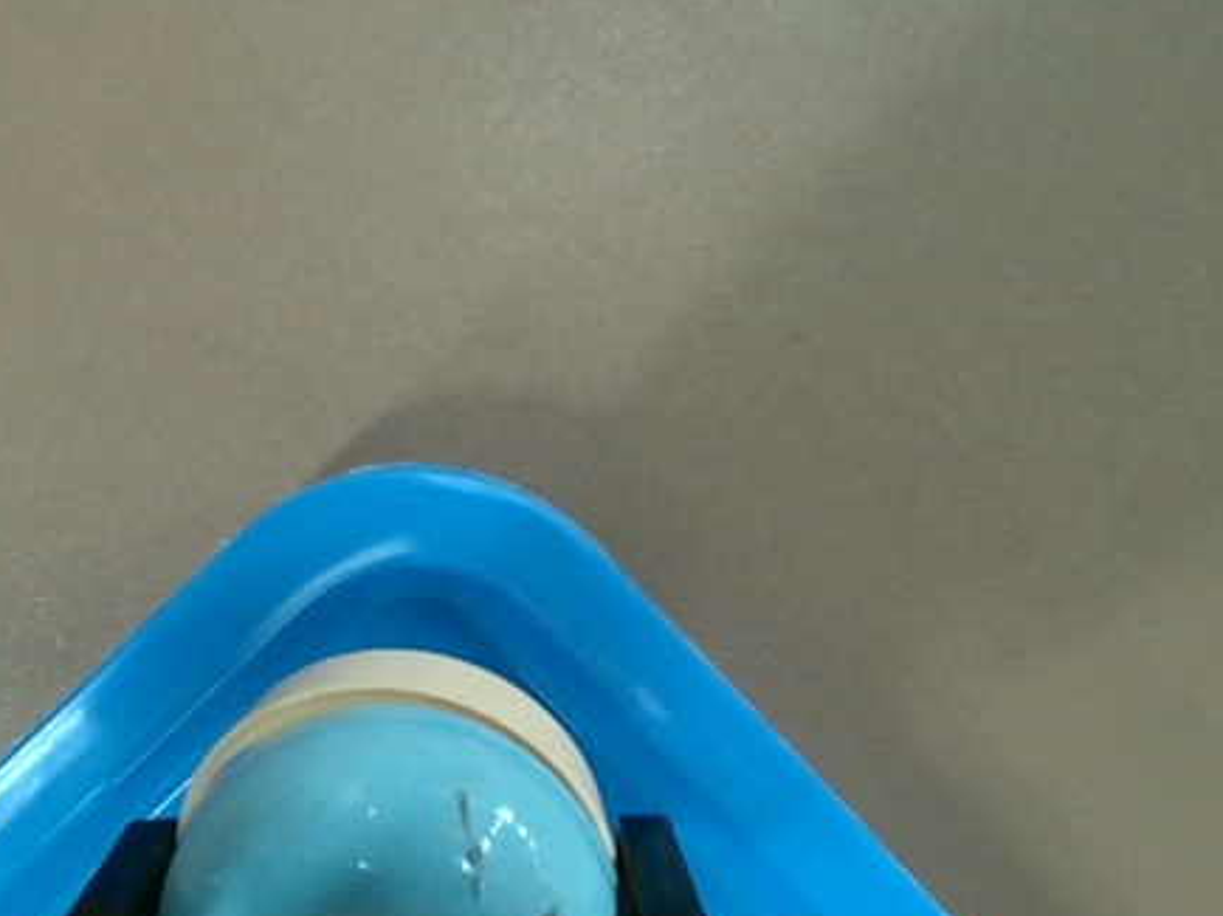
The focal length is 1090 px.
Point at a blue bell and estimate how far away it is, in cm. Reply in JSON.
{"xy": [387, 914], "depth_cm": 11.9}
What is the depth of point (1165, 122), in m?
0.19
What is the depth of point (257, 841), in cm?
12.4
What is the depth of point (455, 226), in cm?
18.5
